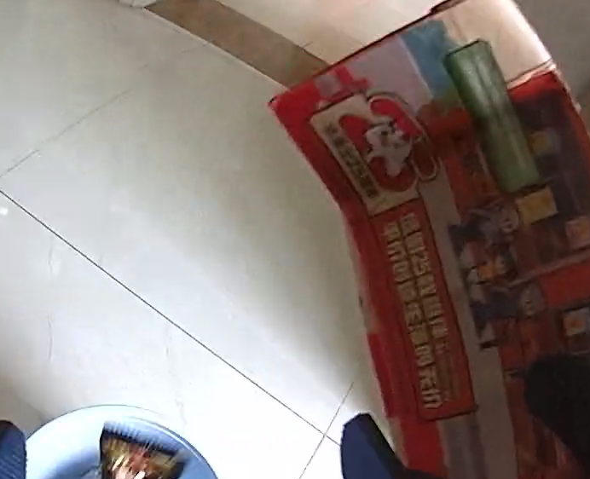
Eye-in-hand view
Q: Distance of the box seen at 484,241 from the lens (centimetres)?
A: roughly 14.5 centimetres
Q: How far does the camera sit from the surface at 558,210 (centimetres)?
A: roughly 13.1 centimetres
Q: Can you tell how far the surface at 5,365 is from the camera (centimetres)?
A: roughly 69.3 centimetres
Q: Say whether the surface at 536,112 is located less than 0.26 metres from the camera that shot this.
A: yes
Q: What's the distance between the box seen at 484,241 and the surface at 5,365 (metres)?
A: roughly 0.759 metres
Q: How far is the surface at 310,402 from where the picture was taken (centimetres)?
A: roughly 87.8 centimetres
